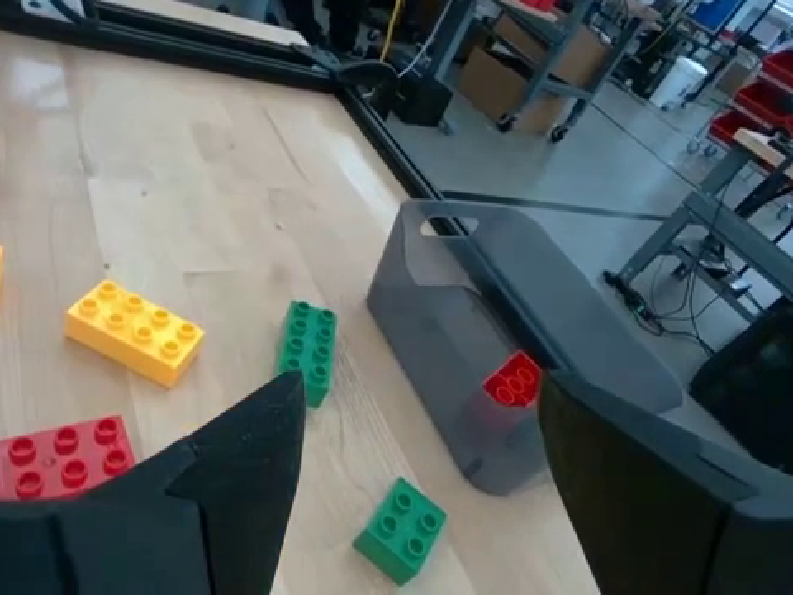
Relative to where the hand is now, is the red block located at (x=511, y=384) left or right?
Answer: Hmm, right.
Would a 30 cm advance of the TCP along its approach vector fall short of the red block located at (x=511, y=384)? Return a boolean.
Answer: false
